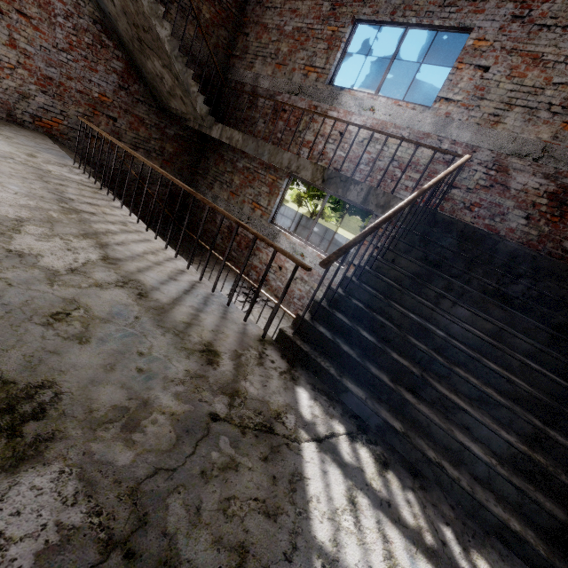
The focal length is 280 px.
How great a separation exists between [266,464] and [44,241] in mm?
2664

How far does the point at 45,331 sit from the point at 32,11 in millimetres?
7441

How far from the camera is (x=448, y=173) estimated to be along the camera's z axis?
340 centimetres

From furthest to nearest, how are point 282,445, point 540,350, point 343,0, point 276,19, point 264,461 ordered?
point 276,19 → point 343,0 → point 540,350 → point 282,445 → point 264,461

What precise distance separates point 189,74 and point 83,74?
2.73m

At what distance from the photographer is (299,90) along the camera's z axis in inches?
279

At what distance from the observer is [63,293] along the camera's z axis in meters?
2.06

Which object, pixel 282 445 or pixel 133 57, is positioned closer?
pixel 282 445

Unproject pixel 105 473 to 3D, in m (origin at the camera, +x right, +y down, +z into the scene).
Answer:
(-0.75, 0.80, 1.20)

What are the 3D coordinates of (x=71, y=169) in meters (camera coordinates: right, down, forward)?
(-3.64, -1.97, 4.87)

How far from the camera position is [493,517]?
1749 millimetres

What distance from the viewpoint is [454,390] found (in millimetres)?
2340

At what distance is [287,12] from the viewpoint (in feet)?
23.7

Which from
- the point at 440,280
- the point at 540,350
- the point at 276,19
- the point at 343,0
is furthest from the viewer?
the point at 276,19

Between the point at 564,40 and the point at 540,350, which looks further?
the point at 564,40

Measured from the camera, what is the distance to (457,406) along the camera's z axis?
7.16ft

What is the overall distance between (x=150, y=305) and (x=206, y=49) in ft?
28.6

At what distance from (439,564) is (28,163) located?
20.4 feet

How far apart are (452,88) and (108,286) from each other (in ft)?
21.1

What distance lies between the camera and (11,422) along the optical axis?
1.22 m

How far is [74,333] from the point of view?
5.85 feet

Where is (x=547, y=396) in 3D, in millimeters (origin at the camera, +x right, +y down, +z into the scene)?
(2106, 899, 2273)

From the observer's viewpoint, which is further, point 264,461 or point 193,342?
point 193,342
